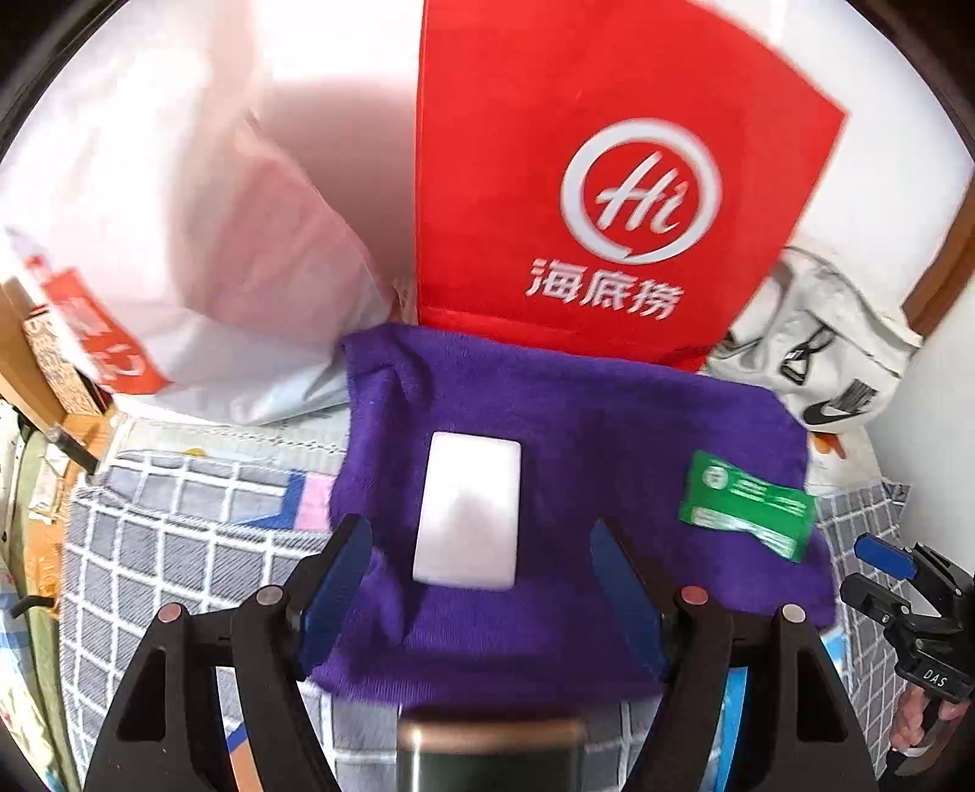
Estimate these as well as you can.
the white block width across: 2.0 inches
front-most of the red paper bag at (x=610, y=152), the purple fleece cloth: The red paper bag
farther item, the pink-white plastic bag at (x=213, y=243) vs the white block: The white block
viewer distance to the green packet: 8.7 inches
